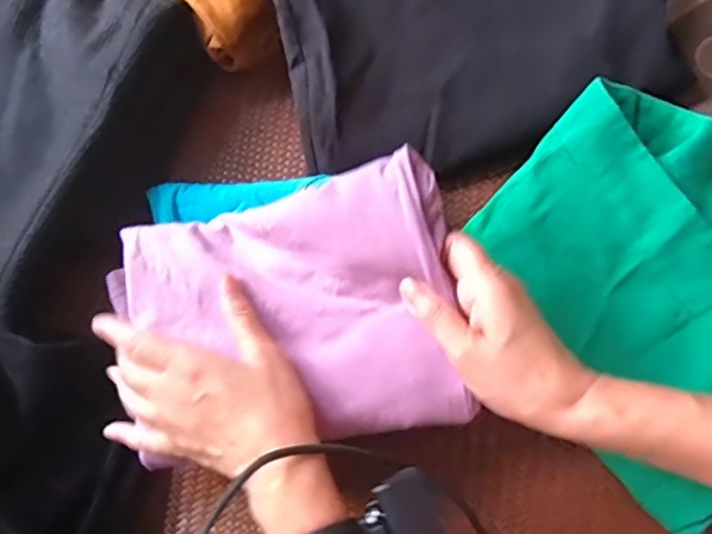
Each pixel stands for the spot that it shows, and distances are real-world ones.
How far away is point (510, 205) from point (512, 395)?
14.7 cm

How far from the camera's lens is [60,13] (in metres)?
0.44

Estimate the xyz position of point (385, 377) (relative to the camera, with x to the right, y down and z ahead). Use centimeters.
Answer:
(1.6, 6.5, 36.0)

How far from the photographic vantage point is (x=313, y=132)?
0.44m

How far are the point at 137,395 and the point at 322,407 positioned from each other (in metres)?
0.11

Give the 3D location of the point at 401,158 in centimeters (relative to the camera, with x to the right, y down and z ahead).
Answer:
(2.5, -6.1, 37.0)

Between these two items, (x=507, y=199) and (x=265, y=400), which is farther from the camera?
(x=507, y=199)

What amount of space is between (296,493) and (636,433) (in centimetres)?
17.3

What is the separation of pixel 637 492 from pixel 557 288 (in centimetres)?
13.8

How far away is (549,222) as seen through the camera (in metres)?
0.43

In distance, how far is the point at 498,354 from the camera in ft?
1.09

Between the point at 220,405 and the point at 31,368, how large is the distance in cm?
16.5

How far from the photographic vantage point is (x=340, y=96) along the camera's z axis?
0.44 meters

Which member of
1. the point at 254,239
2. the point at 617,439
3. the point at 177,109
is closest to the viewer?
the point at 617,439

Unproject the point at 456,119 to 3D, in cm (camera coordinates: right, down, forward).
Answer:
(6.9, -10.1, 45.7)

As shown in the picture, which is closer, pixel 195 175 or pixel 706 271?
pixel 706 271

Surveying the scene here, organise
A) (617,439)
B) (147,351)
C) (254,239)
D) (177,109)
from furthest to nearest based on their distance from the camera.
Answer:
(177,109) → (254,239) → (147,351) → (617,439)

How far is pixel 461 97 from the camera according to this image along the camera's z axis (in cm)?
45.7

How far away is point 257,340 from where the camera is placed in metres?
0.36

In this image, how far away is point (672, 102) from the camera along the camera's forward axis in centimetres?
44.3

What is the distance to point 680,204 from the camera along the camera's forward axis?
407 millimetres

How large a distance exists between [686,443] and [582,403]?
5.0 centimetres

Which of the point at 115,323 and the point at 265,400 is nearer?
the point at 265,400
